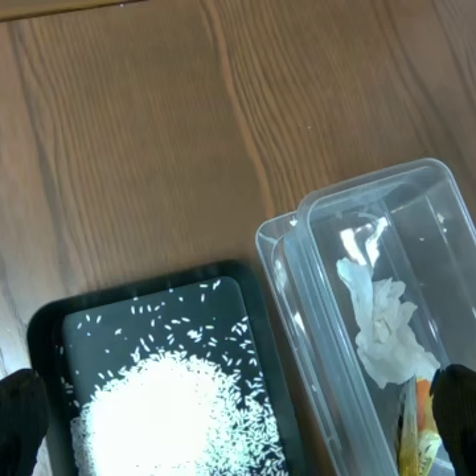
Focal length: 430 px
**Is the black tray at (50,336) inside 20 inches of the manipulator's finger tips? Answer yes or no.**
yes

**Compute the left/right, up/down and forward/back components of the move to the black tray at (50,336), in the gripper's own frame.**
left: 6.2 inches, down: 6.4 inches and forward: 8.6 inches

